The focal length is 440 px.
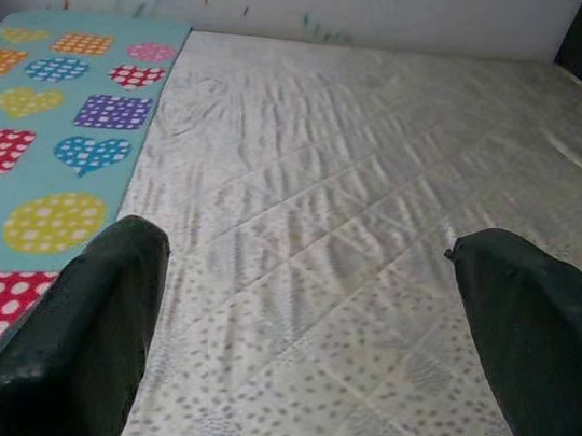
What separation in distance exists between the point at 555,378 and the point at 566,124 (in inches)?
49.42

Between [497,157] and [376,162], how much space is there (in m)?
0.284

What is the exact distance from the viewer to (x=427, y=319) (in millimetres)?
553

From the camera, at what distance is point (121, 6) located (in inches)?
50.60

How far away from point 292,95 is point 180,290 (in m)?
0.638

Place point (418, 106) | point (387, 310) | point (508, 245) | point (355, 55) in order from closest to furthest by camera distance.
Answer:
point (508, 245), point (387, 310), point (418, 106), point (355, 55)

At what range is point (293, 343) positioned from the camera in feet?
1.641

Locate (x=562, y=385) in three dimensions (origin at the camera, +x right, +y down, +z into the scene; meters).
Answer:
(0.042, 0.026, 0.068)

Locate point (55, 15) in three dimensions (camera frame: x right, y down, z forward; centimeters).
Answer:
(-65.7, -56.5, 121.4)

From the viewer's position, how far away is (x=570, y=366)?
67mm

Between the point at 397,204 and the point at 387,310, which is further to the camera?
the point at 397,204

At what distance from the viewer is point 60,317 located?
61 millimetres

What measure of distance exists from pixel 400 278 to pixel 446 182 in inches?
11.71

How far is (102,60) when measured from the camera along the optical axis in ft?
3.413

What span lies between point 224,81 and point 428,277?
693mm

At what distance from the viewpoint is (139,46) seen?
1133mm

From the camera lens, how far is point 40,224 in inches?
23.73

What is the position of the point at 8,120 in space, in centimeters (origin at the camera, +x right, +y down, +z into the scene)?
(-52.1, -18.1, 79.6)

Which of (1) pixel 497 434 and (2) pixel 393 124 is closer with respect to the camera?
(1) pixel 497 434

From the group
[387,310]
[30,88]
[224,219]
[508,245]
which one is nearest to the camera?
[508,245]

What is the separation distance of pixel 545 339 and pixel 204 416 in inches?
16.24

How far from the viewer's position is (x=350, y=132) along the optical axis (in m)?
0.921

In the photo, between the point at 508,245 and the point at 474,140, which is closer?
the point at 508,245
